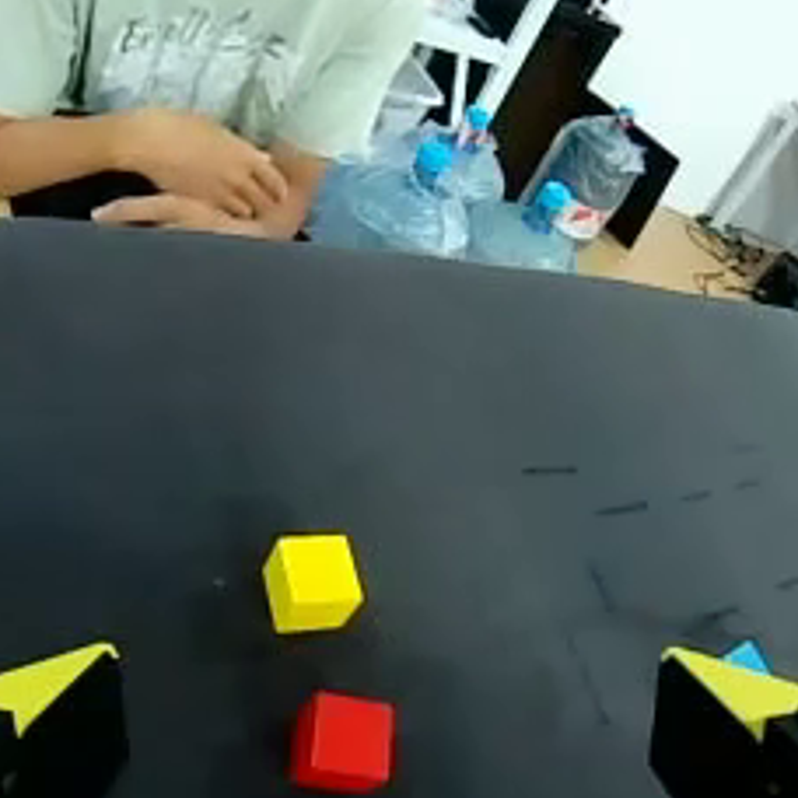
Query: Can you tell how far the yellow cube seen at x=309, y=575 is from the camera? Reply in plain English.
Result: That's 0.285 m.
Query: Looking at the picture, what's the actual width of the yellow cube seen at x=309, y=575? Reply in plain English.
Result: Looks like 0.035 m.
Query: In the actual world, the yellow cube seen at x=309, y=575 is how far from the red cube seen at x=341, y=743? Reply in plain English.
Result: Around 0.069 m, point to point.
